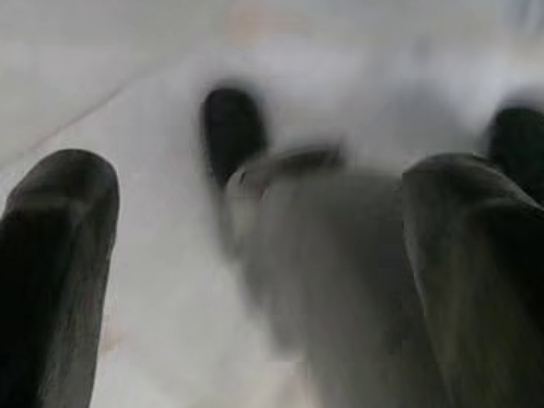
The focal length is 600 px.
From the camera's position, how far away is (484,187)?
89mm

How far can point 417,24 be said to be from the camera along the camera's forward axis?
60.4cm

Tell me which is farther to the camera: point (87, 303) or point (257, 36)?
point (257, 36)

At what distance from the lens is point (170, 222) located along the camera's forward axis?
61.1 centimetres

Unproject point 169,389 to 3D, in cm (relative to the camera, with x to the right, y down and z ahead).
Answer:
(-10.8, 19.2, 64.0)

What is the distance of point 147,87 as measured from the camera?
584 millimetres

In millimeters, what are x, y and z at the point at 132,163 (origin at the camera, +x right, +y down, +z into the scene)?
(-141, -41, 596)

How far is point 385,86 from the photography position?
61.4 centimetres

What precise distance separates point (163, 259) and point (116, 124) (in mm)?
145

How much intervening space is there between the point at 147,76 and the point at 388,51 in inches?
9.57

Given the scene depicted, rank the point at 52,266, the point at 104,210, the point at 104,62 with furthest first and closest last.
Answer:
1. the point at 104,62
2. the point at 104,210
3. the point at 52,266

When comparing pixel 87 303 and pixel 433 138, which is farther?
pixel 433 138

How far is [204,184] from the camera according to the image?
1.997 feet

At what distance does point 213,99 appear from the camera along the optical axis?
1.921 feet

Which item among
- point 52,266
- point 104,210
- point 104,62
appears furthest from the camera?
point 104,62

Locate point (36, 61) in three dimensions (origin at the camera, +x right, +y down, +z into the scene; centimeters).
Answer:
(-23.2, -14.0, 56.5)

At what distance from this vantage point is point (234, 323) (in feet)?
2.075

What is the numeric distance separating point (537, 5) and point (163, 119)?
393mm

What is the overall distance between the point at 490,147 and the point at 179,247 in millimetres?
334

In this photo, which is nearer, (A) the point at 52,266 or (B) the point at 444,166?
(A) the point at 52,266

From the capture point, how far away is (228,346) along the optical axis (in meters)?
0.637

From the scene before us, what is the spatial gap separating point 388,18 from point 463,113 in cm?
12.5

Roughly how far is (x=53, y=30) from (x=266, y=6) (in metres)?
0.211
